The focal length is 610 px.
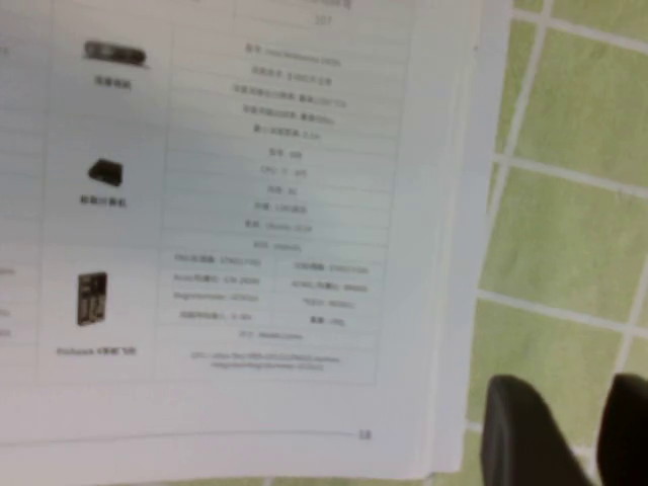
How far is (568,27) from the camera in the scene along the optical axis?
0.581 feet

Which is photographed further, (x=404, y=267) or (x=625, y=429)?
(x=404, y=267)

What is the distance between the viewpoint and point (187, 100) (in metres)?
0.169

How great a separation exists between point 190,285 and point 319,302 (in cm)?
3.8

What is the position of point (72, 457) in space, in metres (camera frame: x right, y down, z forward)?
(-0.072, 0.058, 0.178)

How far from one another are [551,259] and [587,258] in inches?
0.43

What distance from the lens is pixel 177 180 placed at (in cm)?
17.1

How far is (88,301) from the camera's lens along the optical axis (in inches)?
6.76

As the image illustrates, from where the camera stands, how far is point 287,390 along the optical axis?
0.610 feet

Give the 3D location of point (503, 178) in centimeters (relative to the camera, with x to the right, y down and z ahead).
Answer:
(5.4, -2.3, 18.3)

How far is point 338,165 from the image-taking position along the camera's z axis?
0.178 meters

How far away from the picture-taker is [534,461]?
85 mm

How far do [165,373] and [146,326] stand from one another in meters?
0.015

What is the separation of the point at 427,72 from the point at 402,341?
0.262 ft

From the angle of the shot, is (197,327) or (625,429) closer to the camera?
(625,429)

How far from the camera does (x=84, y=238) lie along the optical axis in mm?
169

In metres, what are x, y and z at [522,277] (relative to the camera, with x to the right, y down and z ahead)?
(0.061, 0.006, 0.188)

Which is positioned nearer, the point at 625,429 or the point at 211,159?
the point at 625,429

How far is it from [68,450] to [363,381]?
0.088 meters

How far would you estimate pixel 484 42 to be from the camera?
0.578 ft

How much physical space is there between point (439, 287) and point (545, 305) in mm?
33
